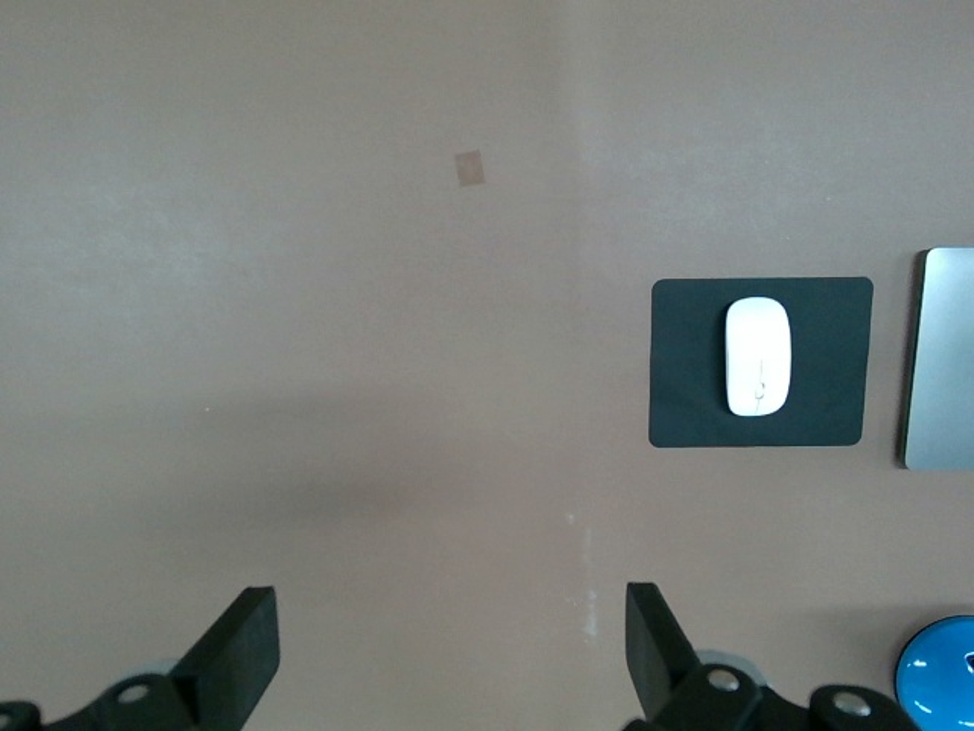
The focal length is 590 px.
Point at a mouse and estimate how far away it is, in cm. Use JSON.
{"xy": [757, 358], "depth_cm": 54.2}
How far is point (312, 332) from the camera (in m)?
0.569
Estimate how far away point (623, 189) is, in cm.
54.1
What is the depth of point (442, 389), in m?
0.574
